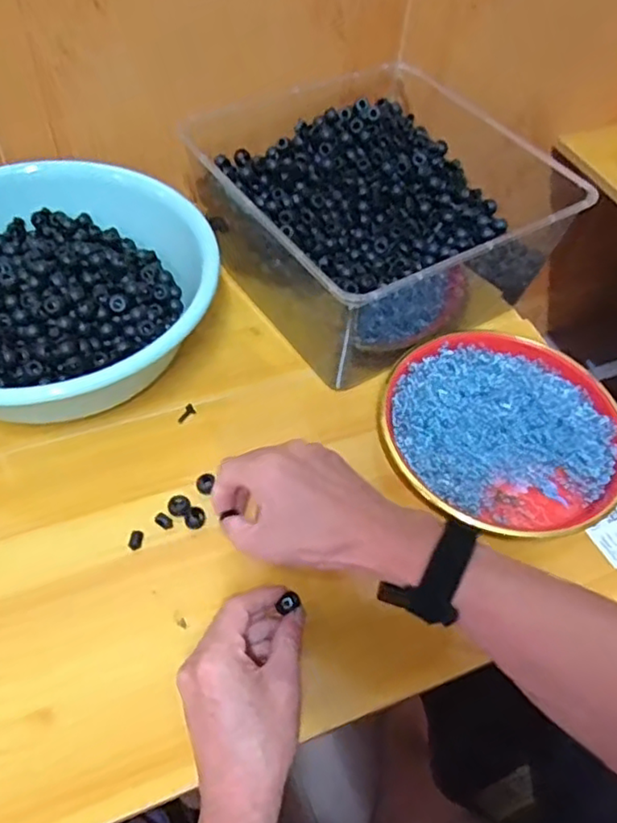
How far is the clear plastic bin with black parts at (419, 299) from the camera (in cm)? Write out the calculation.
Opposite edges: (252, 302), (547, 153)
True size ≈ 35.0 cm
Apparent size = sqrt((547 - 252)^2 + (302 - 153)^2) = 330 px
Focal length ≈ 640 px
Distance from the camera = focal length * true size / apparent size = 640 * 35.0 / 330 = 67.9 cm
